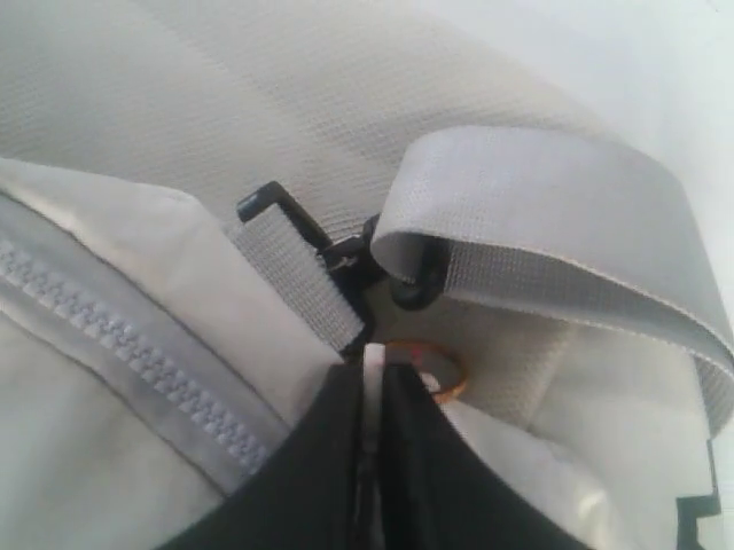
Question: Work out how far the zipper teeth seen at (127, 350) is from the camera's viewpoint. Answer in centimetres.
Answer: roughly 10.8 centimetres

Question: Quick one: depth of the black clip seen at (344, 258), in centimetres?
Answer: roughly 15.9 centimetres

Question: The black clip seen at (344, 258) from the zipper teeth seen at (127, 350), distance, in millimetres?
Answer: roughly 67 millimetres

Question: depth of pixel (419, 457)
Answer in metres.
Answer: roughly 0.080 metres

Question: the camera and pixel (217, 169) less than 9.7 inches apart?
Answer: yes

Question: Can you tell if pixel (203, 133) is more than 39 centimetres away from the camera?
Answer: no

